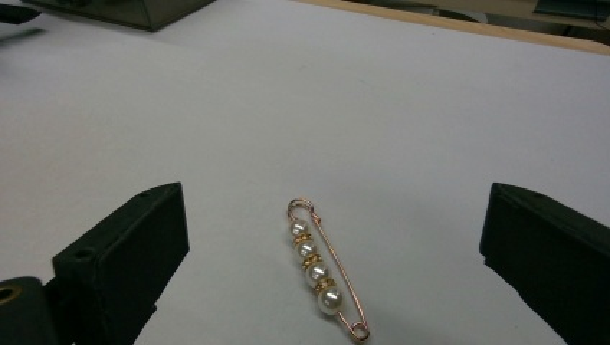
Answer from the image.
Q1. Can you measure the pearl pin @ (324, 275) to the point at (571, 233)? Answer in cm. A rough figure will do.
A1. ~10 cm

Q2. I'd like to know how much farther the pearl pin @ (324, 275) is than the point at (571, 233) from where the camera is. Answer in cm. A rough figure will do.
A2. ~8 cm

Q3. Range to the point at (361, 120)? Answer in cm. A rough figure will do.
A3. ~23 cm

Q4. Estimate depth: the point at (456, 191). Answer in cm. A rough figure will do.
A4. ~18 cm

Q5. How far is the point at (220, 68) from where the picture was taken? Answer in cm. A rough figure will do.
A5. ~29 cm

Q6. How far away does the point at (558, 63) sit from the point where this was shot? Answer in cm. A rough figure will do.
A6. ~29 cm

Q7. What's the distance between the point at (456, 191) and the point at (558, 63)? Answer in cm. A rough figure will do.
A7. ~21 cm

Q8. What's the camera's distance to the point at (432, 92)? Answer in cm. A rough figure will do.
A8. ~26 cm

